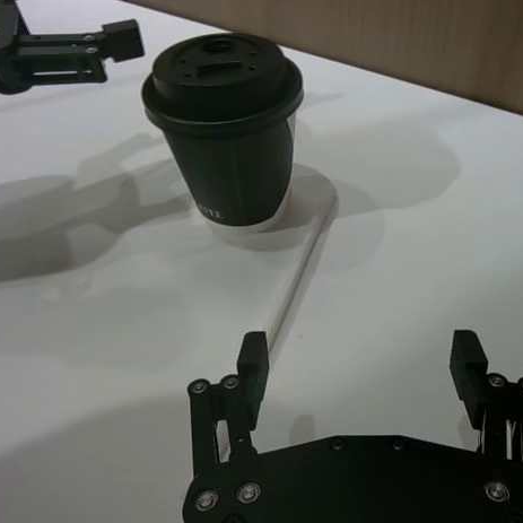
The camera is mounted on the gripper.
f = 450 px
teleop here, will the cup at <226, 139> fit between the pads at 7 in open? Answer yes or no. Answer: yes
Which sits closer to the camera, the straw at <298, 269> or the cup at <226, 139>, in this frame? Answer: cup
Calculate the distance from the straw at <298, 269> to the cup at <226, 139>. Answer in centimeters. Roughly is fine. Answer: 10
